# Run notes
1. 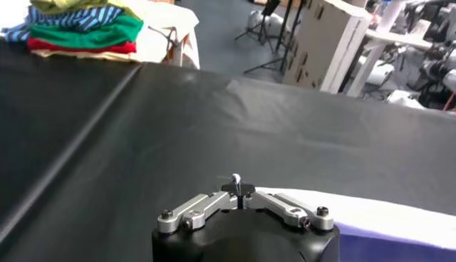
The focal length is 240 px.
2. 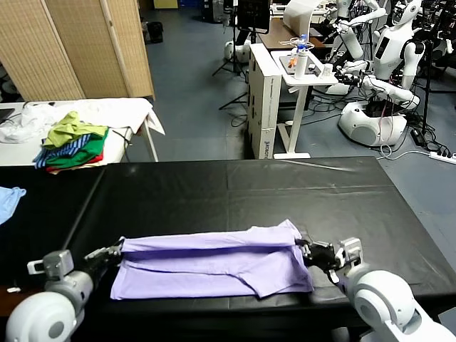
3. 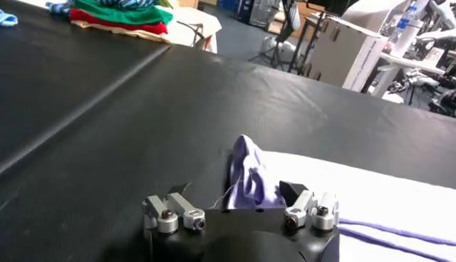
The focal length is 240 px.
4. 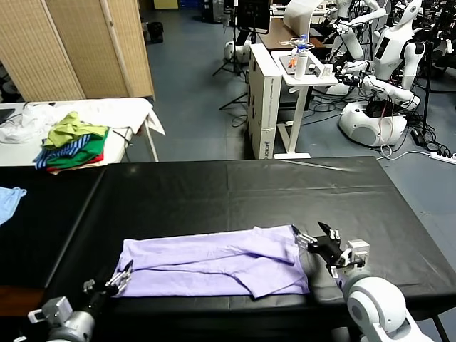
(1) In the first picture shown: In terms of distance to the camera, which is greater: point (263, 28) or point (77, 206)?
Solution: point (263, 28)
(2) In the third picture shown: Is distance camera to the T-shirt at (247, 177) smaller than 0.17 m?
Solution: no
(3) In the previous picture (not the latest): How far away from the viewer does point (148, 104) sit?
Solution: approx. 0.337 m
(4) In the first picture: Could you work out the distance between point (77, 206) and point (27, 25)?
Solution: approx. 0.575 m
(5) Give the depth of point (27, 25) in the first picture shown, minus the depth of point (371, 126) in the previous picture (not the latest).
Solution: 0.132 m
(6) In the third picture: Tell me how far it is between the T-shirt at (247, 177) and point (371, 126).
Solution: approx. 0.335 m
